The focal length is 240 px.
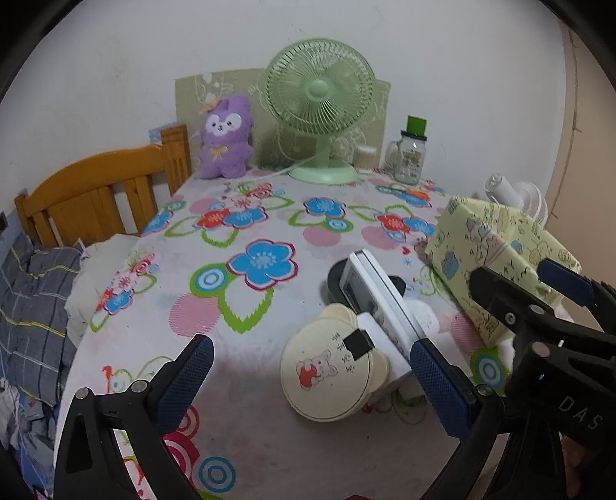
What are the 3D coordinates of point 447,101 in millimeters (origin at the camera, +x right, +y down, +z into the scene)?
(440, -538, 524)

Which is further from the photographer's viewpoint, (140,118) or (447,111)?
(447,111)

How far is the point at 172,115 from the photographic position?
46.3cm

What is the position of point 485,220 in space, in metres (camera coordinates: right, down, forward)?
(0.244, -0.067, 0.260)

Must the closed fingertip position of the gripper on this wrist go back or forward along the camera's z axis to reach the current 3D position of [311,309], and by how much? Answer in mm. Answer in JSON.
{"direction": "forward", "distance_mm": 97}

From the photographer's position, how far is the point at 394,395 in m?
0.159

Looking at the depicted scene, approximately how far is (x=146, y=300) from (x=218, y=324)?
0.324 feet

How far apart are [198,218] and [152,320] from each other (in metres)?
0.214

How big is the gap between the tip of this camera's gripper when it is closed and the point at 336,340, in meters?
0.026

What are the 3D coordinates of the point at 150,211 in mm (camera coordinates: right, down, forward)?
(-496, -177, 595)

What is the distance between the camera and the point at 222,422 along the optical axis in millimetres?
136

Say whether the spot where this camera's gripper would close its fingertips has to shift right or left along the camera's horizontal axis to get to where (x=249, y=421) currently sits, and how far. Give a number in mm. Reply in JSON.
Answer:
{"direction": "left", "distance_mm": 44}

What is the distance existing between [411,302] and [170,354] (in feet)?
0.752

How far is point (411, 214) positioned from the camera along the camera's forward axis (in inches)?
16.26

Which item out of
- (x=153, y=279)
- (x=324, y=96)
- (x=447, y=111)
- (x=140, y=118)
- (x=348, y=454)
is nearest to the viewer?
(x=348, y=454)

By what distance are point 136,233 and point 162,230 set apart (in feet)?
1.573

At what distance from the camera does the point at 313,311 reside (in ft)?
0.740

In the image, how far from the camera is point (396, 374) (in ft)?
0.430

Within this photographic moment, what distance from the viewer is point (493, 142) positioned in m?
0.614

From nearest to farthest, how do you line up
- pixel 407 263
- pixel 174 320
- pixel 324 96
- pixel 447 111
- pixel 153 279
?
pixel 174 320, pixel 153 279, pixel 407 263, pixel 324 96, pixel 447 111

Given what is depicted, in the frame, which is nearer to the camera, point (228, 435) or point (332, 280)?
point (228, 435)

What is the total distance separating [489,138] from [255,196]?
0.876 meters

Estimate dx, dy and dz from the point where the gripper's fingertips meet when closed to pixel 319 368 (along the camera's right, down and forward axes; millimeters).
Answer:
(6, 30, 13)

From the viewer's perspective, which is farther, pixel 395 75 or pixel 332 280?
pixel 395 75

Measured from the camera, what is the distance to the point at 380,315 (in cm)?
16.2

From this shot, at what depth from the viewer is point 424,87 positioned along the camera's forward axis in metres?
0.496

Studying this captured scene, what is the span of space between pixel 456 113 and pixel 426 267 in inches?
26.13
